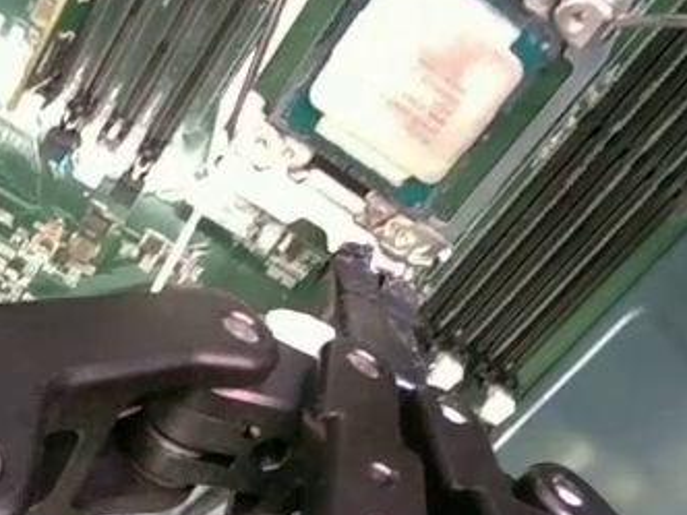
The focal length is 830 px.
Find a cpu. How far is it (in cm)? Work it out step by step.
Pixel: (429, 73)
Endpoints: (350, 27), (485, 130)
Size in pixels = √((485 − 350)² + (130 − 27)²) = 170 px
Real size ≈ 4.3 cm
Distance = focal length × real size ÷ size in pixels = 830 × 4.3 ÷ 170 = 21.0 cm
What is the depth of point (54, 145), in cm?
20.5
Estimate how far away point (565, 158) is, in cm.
22.0
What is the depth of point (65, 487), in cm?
9.9
